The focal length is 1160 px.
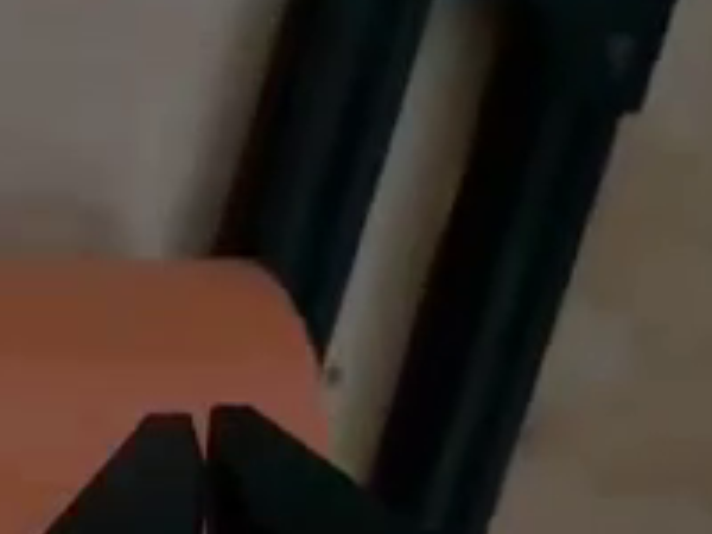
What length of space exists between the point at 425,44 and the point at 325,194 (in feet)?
0.122

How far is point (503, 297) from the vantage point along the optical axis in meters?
0.253

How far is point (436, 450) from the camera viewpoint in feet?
0.831

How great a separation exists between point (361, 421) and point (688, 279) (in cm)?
9.5

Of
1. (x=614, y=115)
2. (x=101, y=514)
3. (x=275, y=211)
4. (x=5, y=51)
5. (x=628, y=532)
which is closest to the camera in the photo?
(x=101, y=514)

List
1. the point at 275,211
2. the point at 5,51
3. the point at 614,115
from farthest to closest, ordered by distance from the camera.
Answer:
the point at 614,115 > the point at 275,211 > the point at 5,51

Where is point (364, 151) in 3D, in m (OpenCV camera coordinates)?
(0.001, -0.023, 0.232)

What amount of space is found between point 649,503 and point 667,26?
11.7cm

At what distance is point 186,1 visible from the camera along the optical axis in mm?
215

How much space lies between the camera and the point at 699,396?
1.017ft

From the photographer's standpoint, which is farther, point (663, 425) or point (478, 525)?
point (663, 425)

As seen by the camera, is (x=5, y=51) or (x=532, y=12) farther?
(x=532, y=12)

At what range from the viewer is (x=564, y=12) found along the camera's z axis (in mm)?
246

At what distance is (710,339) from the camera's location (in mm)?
308

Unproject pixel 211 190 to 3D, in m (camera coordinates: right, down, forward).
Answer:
(-0.028, -0.015, 0.226)

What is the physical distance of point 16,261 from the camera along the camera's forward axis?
18.5 cm

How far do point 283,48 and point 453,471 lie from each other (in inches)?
3.81

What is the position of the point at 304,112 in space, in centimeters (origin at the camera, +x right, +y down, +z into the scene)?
(-1.1, -3.0, 22.8)

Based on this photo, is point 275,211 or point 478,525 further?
point 478,525

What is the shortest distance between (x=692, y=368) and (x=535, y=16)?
10.6 centimetres

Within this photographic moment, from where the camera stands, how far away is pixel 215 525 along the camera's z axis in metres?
0.091

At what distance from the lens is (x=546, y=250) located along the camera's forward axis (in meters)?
0.259
